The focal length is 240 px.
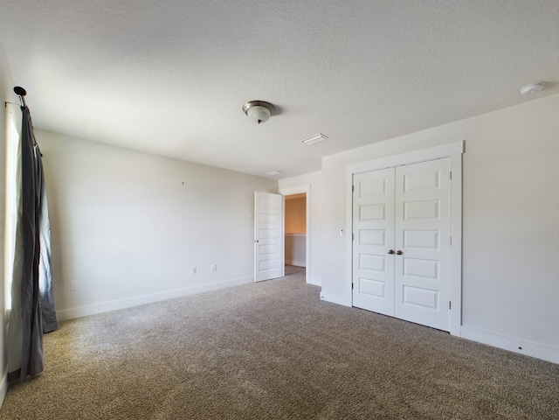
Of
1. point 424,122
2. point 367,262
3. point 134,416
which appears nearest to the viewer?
point 134,416

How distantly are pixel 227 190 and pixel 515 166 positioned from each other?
14.5ft

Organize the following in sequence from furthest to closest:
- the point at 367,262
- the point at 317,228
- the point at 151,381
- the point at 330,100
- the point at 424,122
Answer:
1. the point at 317,228
2. the point at 367,262
3. the point at 424,122
4. the point at 330,100
5. the point at 151,381

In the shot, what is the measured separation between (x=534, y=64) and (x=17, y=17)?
3.50m

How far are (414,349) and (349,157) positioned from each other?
2.71m

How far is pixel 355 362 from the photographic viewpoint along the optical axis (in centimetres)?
217

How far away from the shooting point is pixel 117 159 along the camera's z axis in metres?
3.66

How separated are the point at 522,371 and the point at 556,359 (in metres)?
0.44

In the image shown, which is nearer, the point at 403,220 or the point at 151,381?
the point at 151,381

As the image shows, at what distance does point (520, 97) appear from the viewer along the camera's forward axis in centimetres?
225

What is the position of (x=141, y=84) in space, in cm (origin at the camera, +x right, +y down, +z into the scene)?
(-121, -110, 206)

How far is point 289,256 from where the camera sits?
26.0 ft

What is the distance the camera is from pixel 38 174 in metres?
2.56

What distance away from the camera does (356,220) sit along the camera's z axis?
3721 millimetres

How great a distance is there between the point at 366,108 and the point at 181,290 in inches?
162

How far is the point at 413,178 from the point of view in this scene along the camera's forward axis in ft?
10.4

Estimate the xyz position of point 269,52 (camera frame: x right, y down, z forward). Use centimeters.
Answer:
(-7, -113, 169)

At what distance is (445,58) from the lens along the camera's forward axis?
1.73 metres

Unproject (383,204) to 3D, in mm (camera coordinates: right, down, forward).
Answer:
(1514, -83, 3441)

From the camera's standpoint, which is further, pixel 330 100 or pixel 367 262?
pixel 367 262

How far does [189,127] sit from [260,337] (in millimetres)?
2667

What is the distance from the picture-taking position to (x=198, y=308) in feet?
11.9

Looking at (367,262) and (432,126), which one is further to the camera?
(367,262)
